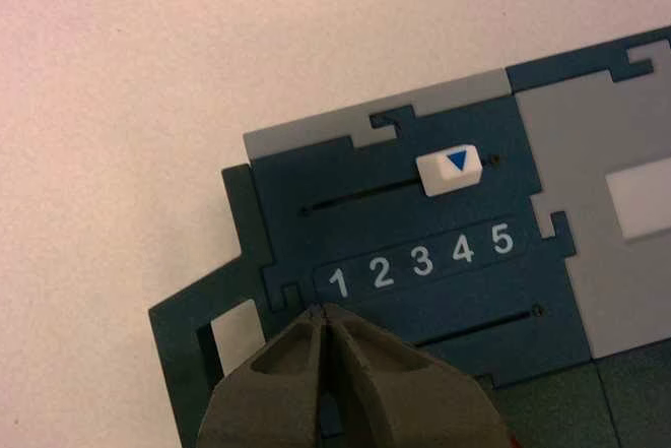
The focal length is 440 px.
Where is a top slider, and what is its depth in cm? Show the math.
Pixel: (449, 169)
Edges: (420, 178), (480, 161)
Apparent span = sqrt((480 - 420)**2 + (178 - 161)**2) = 62 px
Physical span ~ 1.9 cm
Depth = focal length * physical span / apparent span = 440 * 1.9 / 62 = 13.5 cm
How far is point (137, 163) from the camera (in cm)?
24.6
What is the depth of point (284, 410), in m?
0.075
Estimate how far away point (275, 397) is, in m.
0.078
